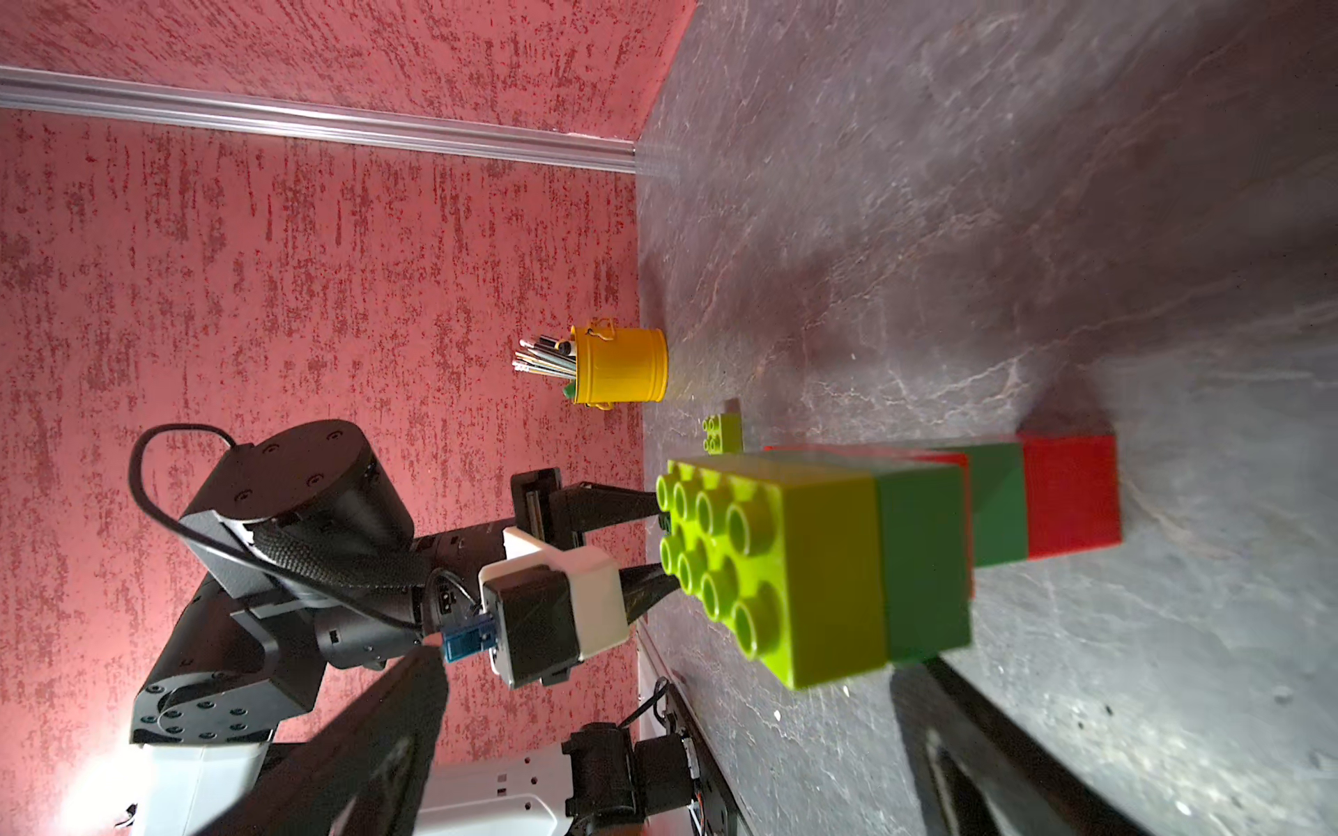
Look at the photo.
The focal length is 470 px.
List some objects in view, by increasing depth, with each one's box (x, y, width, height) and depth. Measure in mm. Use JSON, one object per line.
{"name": "green toy brick", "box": [656, 454, 233, 235], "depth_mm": 81}
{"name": "green toy brick", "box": [766, 447, 205, 217], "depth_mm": 88}
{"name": "green toy brick", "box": [906, 440, 123, 128], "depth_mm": 134}
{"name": "red toy brick", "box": [1020, 436, 103, 123], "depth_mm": 140}
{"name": "green toy brick", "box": [702, 412, 42, 43], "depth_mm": 395}
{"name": "yellow bucket", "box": [571, 319, 97, 91], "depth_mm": 576}

